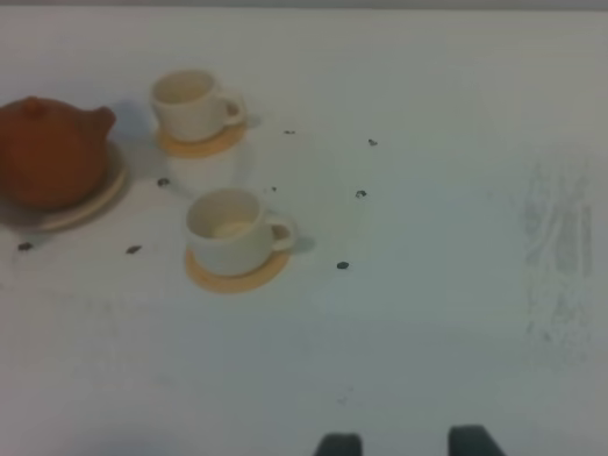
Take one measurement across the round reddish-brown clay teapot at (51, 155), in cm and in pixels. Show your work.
Actual size ~ 8.0 cm
Opposite edges: (43, 209), (60, 101)
Apparent size = sqrt((60 - 43)**2 + (209 - 101)**2) = 109 px
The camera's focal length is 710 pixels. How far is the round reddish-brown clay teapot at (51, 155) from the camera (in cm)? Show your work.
Depth = focal length * actual size / apparent size = 710 * 8.0 / 109 = 52.1 cm
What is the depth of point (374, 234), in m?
0.498
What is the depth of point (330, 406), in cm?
40.8
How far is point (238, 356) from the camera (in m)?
0.437
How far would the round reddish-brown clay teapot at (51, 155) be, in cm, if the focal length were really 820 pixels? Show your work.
Depth = focal length * actual size / apparent size = 820 * 8.0 / 109 = 60.2 cm
